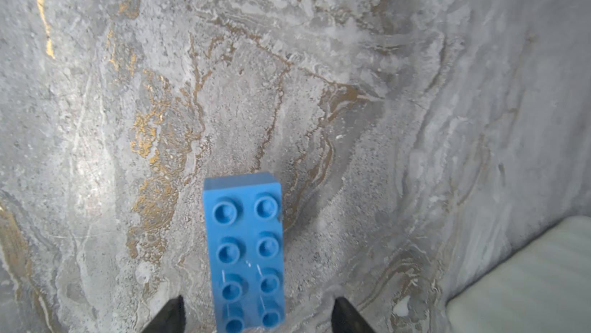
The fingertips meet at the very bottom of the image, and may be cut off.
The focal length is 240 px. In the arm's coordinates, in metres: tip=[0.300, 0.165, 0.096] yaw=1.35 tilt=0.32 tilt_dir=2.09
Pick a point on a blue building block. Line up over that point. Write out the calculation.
Blue building block: at (246, 252)
Where the gripper would land: (255, 295)
Offset right in the image ≈ -0.004 m
Offset up in the image ≈ 0.019 m
Image right, in the arm's axes = (cos(yaw), sin(yaw)) = (cos(1.35), sin(1.35)) = (0.219, 0.976)
Image up, in the arm's axes = (-sin(yaw), cos(yaw)) = (-0.976, 0.219)
Move = offset right × image right + offset up × image up = -0.004 × (0.219, 0.976) + 0.019 × (-0.976, 0.219) = (-0.019, 0.000) m
Goal = tip + move = (0.300, 0.165) + (-0.019, 0.000) = (0.281, 0.165) m
Length of the move = √((-0.019)² + 0.000²) = 0.019 m
Lined up already (within 0.02 m)? 0.019 < 0.02, so yes
